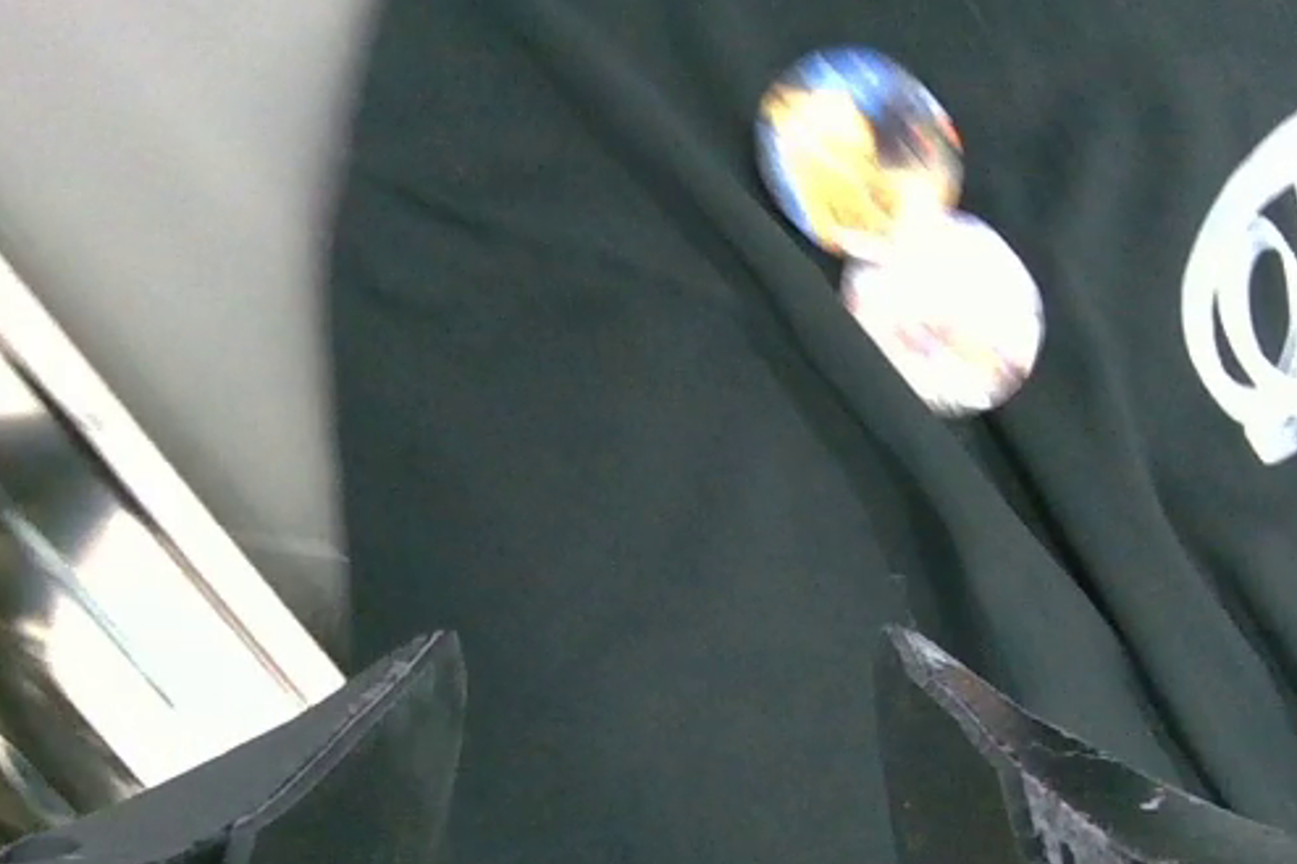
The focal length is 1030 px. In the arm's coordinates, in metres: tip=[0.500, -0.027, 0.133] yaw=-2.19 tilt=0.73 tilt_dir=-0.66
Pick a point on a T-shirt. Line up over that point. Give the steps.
T-shirt: pixel (670, 555)
Going straight down, the gripper lands at: (651, 541)
Offset right in the picture: about 0.005 m
Offset up in the picture: about -0.004 m
Picture right, in the arm's axes = (cos(yaw), sin(yaw)) = (cos(-2.19), sin(-2.19)) = (-0.580, -0.814)
Picture up, in the arm's axes = (-sin(yaw), cos(yaw)) = (0.814, -0.580)
Move = offset right * picture right + offset up * picture up = 0.005 * (-0.580, -0.814) + (-0.004) * (0.814, -0.580) = (-0.006, -0.002) m
Target = tip + move = (0.500, -0.027) + (-0.006, -0.002) = (0.494, -0.029) m
Length of the move = sqrt((-0.006)^2 + (-0.002)^2) = 0.006 m
Already lined up (within 0.02 m)? 0.006 < 0.02, so yes
